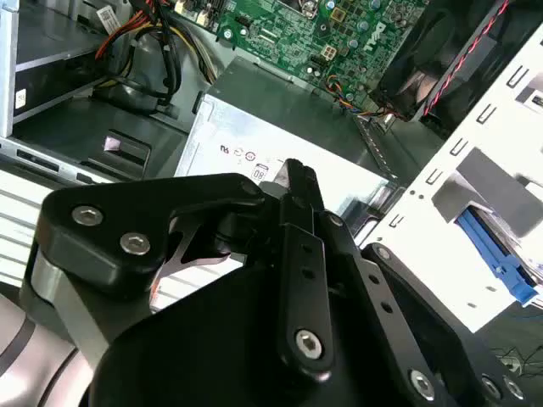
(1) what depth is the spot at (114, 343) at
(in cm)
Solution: 5.7
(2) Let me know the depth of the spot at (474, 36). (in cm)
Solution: 17.2
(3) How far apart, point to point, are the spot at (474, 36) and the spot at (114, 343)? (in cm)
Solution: 20.7
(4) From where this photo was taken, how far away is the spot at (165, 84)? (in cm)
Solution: 34.3
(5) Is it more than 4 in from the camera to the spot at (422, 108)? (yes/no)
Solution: Yes.
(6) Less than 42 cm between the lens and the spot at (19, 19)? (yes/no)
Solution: Yes.
